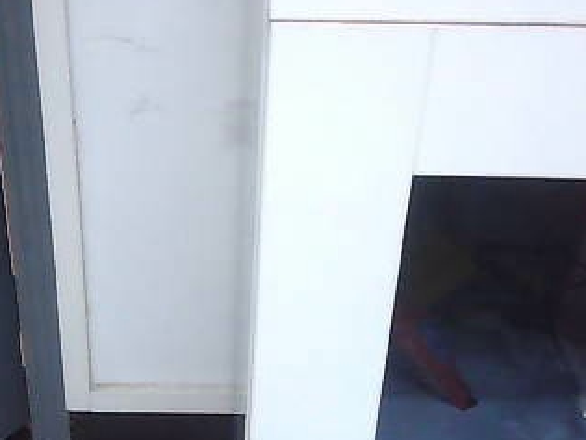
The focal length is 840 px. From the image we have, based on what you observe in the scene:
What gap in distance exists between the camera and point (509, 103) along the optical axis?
0.38 meters

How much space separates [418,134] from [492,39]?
50mm

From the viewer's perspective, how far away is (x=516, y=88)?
1.248ft

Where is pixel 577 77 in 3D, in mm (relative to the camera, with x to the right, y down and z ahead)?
(121, -61, 380)

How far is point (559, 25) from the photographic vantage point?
1.214ft

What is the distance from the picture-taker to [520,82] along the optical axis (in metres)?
0.38

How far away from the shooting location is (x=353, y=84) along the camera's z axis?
373mm

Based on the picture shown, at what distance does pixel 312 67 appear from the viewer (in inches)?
14.52

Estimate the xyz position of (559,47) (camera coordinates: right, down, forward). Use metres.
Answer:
(0.111, -0.073, 0.374)

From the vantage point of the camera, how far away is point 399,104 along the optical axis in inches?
14.96

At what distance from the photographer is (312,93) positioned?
14.70 inches

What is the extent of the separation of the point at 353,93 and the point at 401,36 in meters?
0.03

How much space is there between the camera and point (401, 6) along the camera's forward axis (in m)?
0.36

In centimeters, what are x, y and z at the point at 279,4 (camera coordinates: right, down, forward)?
(-0.6, -9.0, 35.6)
